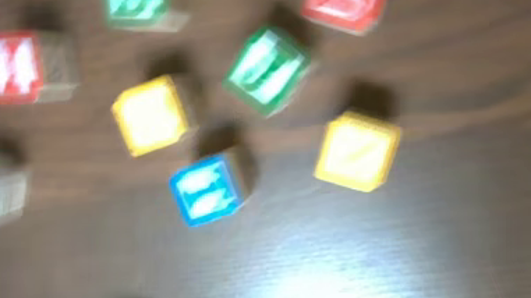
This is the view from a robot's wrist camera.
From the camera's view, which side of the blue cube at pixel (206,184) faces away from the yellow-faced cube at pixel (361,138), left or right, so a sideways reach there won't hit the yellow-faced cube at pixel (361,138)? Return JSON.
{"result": "left"}
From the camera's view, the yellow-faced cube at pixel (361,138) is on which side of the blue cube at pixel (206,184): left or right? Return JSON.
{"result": "right"}
